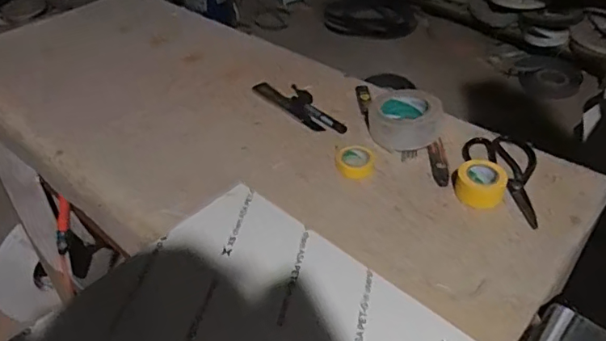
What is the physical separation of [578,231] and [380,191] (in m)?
0.264

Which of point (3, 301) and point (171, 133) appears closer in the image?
point (171, 133)

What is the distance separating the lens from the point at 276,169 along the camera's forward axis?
817 millimetres

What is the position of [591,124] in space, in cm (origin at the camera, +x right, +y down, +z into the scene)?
(53.4, -8.6, 96.0)

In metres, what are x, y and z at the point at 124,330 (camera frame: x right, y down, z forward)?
(-0.190, 0.170, 0.553)

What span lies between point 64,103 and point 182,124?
0.297m

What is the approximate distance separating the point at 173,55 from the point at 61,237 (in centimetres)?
41.3

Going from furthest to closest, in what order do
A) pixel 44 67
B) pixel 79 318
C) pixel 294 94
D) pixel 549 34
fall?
pixel 549 34
pixel 44 67
pixel 294 94
pixel 79 318

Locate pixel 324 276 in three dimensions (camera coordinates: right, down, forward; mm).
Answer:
(25, 125, 612)

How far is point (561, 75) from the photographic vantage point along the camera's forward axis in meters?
2.464

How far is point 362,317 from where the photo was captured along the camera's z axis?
22.43 inches

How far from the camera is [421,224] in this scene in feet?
2.292

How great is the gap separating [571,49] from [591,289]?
50.56 inches

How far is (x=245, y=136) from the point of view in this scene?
872mm

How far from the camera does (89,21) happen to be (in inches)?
45.06

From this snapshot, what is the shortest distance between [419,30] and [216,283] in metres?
2.475

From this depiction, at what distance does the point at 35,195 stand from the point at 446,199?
890 mm

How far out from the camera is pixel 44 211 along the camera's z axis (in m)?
1.173

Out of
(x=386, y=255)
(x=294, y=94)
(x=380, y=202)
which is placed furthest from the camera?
(x=294, y=94)

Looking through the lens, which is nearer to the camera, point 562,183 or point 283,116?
point 562,183

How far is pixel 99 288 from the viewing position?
1.977ft

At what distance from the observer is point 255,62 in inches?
38.96

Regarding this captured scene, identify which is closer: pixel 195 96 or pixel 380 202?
pixel 380 202
